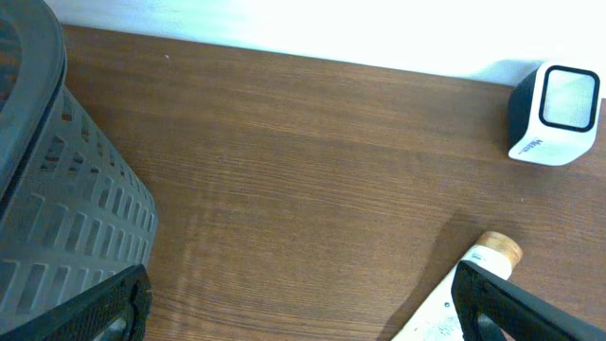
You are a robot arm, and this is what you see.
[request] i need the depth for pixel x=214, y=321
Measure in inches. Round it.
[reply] 15in
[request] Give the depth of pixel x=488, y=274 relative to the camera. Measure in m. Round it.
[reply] 0.08m
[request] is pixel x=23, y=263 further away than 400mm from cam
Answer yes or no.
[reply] no
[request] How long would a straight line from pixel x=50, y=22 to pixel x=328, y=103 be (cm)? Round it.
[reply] 37cm
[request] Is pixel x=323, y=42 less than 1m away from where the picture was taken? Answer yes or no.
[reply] yes
